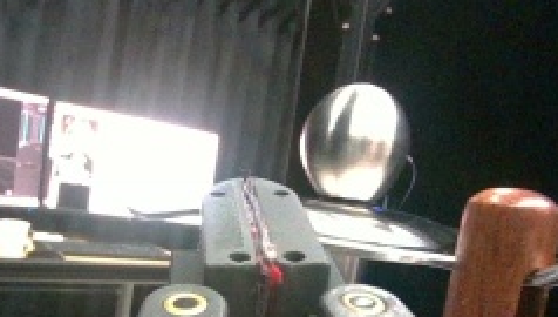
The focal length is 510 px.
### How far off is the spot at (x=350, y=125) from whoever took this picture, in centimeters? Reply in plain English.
The distance between the lens and the spot at (x=350, y=125) is 16.1 centimeters.

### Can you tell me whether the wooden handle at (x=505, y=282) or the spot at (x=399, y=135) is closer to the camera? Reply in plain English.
In this photo, of the wooden handle at (x=505, y=282) and the spot at (x=399, y=135), the one closer to the camera is the spot at (x=399, y=135).

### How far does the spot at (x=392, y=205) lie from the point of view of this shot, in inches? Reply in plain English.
From the viewpoint of this photo, the spot at (x=392, y=205) is 61.2 inches away.

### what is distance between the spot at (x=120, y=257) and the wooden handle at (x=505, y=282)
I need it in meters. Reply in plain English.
The 3D distance between the spot at (x=120, y=257) and the wooden handle at (x=505, y=282) comes to 1.336 meters.

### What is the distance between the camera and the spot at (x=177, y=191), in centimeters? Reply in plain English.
The distance between the lens and the spot at (x=177, y=191) is 180.8 centimeters.

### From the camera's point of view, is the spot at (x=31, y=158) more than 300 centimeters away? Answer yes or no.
no

